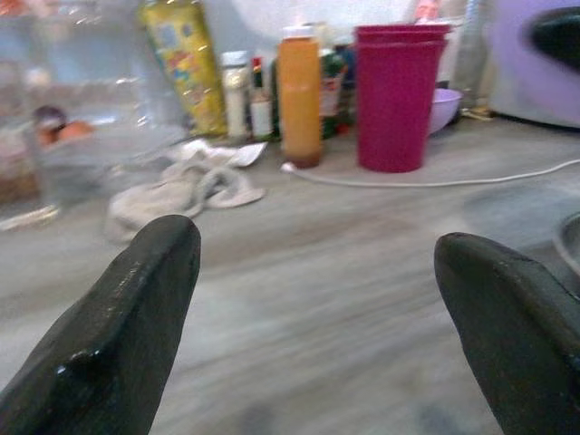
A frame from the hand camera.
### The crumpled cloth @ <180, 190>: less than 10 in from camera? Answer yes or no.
no

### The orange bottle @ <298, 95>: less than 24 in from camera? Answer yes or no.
yes

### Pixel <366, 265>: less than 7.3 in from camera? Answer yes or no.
no

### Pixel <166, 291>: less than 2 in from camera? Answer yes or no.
no

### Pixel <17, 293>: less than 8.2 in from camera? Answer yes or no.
no

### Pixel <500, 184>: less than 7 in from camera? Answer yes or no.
no

